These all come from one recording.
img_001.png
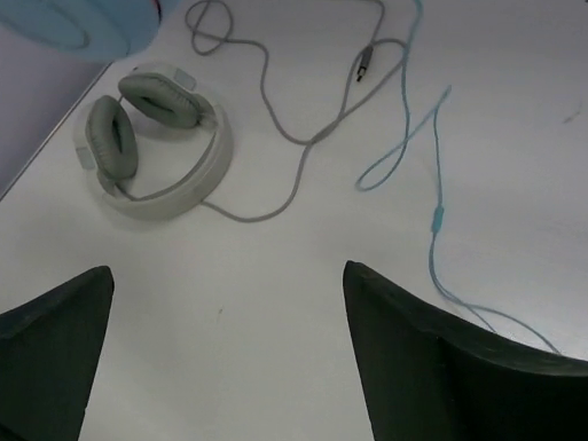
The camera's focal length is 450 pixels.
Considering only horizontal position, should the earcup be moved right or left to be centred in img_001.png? right
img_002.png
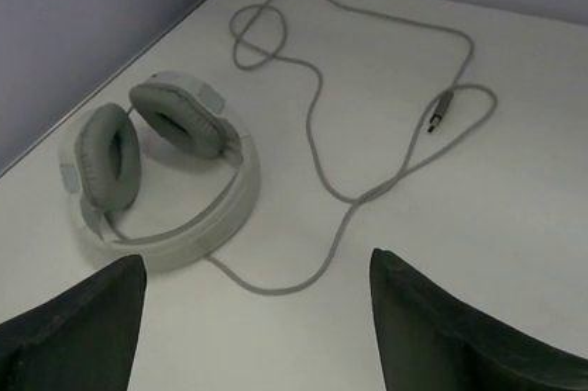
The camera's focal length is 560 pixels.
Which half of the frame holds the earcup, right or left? left
